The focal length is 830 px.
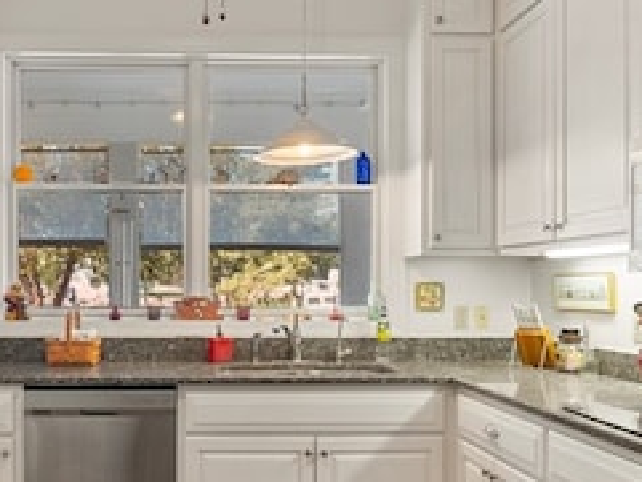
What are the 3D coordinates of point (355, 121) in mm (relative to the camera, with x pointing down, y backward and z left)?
(-577, -4300, -148)

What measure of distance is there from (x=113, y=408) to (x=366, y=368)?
118 cm

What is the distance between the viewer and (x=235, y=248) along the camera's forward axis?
4.10 m

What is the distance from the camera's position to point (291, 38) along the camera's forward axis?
4114 millimetres

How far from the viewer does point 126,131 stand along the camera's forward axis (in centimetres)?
407

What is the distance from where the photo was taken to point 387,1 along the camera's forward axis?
421 centimetres

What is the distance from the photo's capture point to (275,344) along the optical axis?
3.92m

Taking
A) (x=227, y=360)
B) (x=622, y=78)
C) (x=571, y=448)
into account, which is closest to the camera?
(x=571, y=448)

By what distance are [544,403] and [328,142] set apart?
130cm

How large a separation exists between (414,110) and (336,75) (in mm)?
488

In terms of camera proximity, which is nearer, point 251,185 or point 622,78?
point 622,78

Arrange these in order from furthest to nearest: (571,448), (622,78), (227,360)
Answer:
(227,360) → (622,78) → (571,448)

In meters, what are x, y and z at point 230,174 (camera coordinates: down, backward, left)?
(-0.32, -4.13, 0.46)

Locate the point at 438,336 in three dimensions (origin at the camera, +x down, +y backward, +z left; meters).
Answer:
(0.48, -4.08, -0.55)

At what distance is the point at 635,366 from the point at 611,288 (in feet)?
1.18

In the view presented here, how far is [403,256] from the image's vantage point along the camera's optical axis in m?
4.09

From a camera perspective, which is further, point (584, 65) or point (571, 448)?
point (584, 65)

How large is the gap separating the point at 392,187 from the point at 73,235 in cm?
157

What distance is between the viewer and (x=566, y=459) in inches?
96.7

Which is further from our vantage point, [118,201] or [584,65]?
[118,201]

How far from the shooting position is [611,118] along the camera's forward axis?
2974mm

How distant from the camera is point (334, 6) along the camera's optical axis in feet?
13.7

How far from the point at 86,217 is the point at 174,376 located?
43.9 inches
